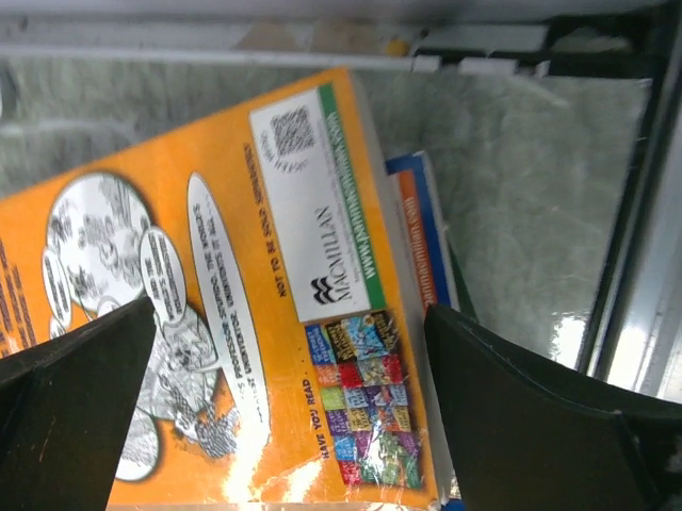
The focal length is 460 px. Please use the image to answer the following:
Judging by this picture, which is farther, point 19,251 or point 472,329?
point 19,251

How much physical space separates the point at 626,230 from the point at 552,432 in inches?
5.33

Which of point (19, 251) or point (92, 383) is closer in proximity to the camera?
point (92, 383)

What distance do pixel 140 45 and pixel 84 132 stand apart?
5.1 cm

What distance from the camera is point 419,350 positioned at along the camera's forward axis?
0.456 feet

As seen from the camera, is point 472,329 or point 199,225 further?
point 199,225

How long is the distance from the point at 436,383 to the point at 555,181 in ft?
0.315

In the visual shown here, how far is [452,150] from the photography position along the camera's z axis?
0.187 metres

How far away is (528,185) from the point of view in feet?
0.606

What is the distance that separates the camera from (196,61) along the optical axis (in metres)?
0.201

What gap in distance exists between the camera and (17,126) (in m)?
0.230

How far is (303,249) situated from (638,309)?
13.5cm

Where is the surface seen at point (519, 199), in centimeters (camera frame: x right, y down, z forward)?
(7.0, -2.2, 18.7)

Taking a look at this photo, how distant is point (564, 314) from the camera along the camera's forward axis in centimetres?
19.4

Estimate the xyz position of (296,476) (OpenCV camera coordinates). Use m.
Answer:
(-0.015, 0.072, 0.149)

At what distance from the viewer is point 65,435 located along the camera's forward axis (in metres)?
0.091

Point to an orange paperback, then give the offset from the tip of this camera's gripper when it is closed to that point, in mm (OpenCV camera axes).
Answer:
(197, 265), offset (-30, -15, 2)

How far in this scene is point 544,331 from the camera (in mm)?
196
